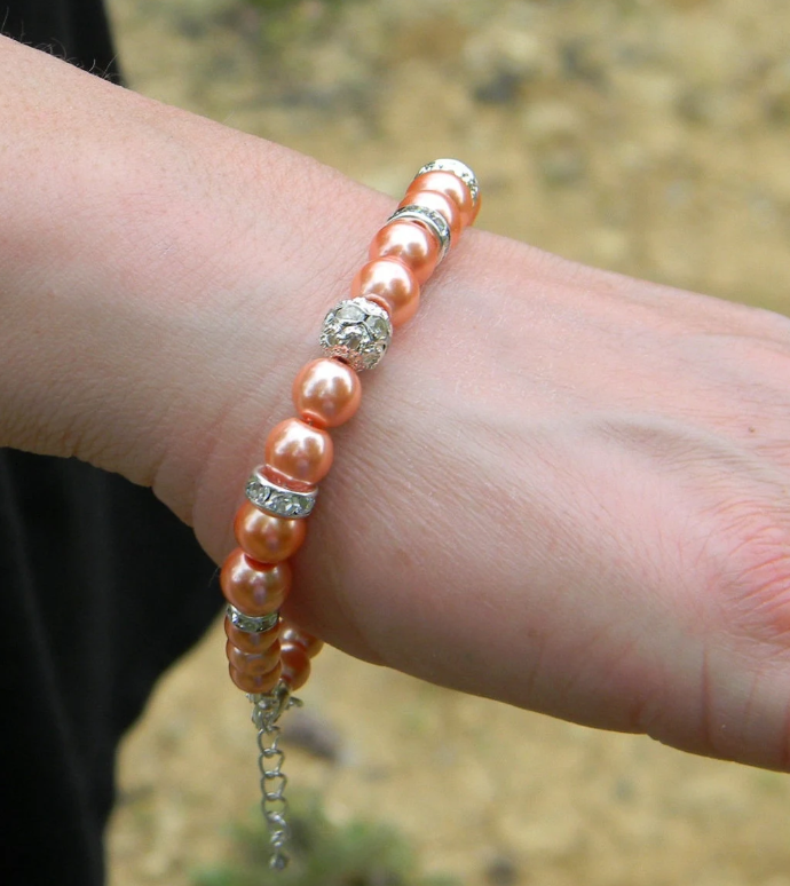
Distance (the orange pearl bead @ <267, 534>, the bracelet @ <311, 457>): 10 mm
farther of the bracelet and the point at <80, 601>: The point at <80, 601>
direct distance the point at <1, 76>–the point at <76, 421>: 42 mm
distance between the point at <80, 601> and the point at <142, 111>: 79 mm
